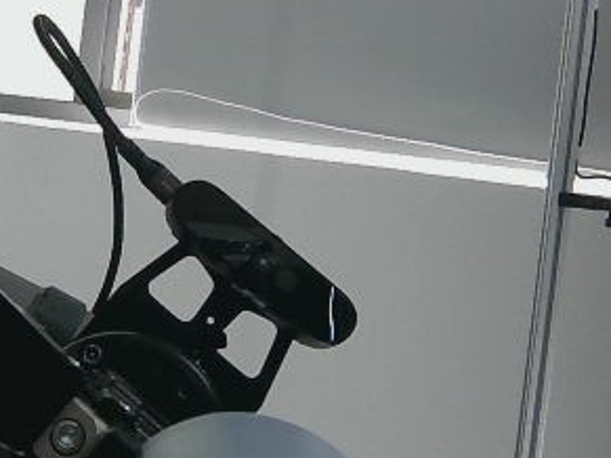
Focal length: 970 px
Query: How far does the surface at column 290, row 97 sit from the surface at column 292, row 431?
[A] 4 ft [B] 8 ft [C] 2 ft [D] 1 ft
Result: [B] 8 ft
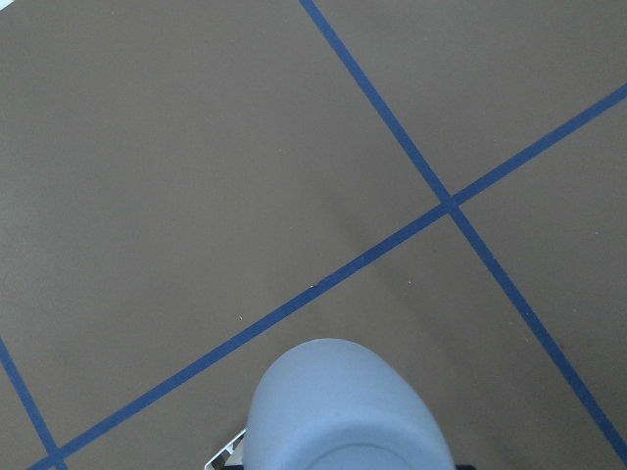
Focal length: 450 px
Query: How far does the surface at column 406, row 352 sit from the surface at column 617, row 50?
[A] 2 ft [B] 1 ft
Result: [B] 1 ft
